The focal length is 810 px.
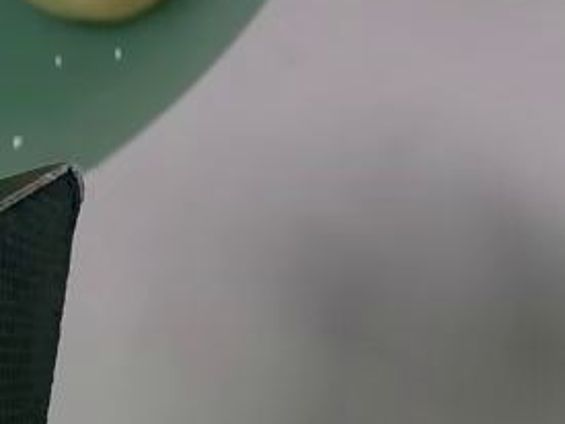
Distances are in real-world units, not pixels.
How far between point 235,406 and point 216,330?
0.020 metres

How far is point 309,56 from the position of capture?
0.840 feet

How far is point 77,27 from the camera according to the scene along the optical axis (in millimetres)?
266

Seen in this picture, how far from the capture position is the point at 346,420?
0.615 ft

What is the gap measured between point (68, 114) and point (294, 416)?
0.385 ft

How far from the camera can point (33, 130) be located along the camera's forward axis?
244 mm

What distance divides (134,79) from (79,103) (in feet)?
0.062

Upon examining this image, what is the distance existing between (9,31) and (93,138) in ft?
0.192

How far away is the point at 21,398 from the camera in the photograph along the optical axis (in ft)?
0.264

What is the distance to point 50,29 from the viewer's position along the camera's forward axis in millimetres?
267

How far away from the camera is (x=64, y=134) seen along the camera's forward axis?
0.242 metres

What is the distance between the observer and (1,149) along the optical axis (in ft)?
0.790

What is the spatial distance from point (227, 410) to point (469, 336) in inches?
2.32

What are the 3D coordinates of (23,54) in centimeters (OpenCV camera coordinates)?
(-8.5, -5.2, 26.1)

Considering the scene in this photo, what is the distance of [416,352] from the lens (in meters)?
0.194

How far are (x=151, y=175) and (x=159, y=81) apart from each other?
36 mm

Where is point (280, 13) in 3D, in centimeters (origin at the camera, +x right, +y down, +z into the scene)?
(-0.1, -6.7, 26.7)

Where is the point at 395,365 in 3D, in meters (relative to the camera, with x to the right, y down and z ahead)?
(0.026, 0.035, 0.193)
